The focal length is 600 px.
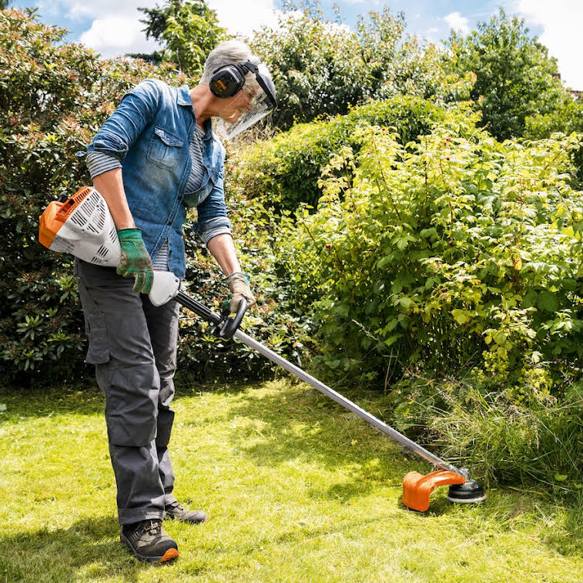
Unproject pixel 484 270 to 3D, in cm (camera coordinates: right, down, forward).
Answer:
(106, -11, 328)

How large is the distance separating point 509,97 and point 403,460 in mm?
17149

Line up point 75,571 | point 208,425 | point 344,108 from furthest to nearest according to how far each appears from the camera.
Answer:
point 344,108 → point 208,425 → point 75,571

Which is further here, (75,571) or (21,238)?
(21,238)

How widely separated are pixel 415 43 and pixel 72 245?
12422 millimetres

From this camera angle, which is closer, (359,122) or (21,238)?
(21,238)

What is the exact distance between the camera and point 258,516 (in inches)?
105

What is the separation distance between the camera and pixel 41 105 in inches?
189

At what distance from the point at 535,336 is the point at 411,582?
1.47 metres

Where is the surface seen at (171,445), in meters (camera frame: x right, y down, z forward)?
(-0.73, 0.94, 3.63)

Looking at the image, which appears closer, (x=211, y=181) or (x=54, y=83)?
(x=211, y=181)

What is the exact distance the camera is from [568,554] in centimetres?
231

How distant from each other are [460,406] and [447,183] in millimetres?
1278

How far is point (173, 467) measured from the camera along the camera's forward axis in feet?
10.7

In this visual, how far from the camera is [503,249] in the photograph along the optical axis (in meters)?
3.24

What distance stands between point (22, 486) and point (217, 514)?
3.42 ft

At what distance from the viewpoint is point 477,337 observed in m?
3.71

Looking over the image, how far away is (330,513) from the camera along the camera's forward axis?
2.69 m

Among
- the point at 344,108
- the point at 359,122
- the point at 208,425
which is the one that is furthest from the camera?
the point at 344,108

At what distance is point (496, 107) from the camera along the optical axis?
17711mm

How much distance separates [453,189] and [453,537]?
6.31 ft

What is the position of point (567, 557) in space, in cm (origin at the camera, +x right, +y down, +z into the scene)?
(106, 102, 230)

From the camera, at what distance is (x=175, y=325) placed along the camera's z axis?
2.66m
